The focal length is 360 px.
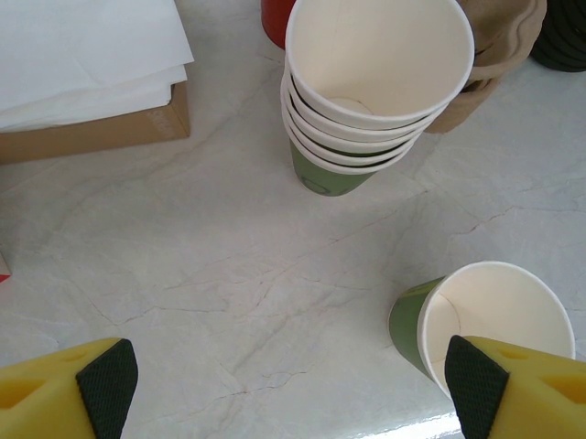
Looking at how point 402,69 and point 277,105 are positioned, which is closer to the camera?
point 402,69

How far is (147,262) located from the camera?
31.1 cm

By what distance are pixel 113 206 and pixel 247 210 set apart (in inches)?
4.71

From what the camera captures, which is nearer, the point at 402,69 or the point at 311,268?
the point at 402,69

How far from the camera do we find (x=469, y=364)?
0.270ft

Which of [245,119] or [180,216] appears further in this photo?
[245,119]

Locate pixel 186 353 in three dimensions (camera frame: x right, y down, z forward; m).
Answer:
(-0.084, 0.110, 0.296)

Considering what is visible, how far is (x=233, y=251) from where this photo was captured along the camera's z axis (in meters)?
0.32

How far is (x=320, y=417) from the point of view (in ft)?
0.95

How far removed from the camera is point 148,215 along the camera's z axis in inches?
12.57

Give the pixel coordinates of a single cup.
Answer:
[485,320]

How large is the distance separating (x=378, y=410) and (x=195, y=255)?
19.9 centimetres

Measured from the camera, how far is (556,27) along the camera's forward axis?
0.32 metres

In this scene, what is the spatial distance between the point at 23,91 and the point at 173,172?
0.412 feet

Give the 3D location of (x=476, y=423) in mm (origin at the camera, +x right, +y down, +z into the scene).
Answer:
(43, 46, 80)

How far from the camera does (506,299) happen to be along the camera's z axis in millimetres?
237

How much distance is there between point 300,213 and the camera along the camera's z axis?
324 millimetres
